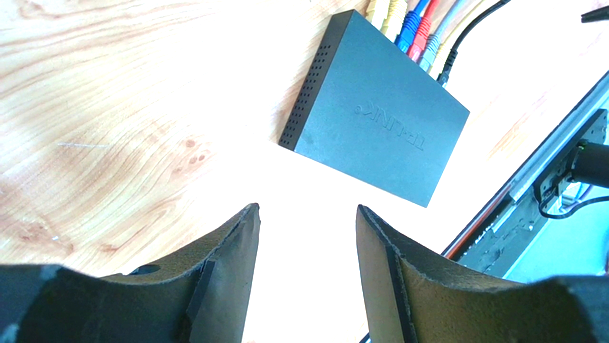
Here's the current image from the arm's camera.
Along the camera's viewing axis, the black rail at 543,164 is 45 cm out.
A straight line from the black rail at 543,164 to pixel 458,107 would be 27 cm long.
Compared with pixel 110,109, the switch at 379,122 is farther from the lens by 7 cm.
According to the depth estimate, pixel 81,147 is 16 cm from the camera.
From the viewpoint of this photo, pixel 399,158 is 25 cm away.
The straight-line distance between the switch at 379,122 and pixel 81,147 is 19 cm.
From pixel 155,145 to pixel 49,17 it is 7 cm.
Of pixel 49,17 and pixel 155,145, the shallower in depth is pixel 49,17.
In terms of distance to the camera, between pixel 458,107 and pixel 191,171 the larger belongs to pixel 458,107.
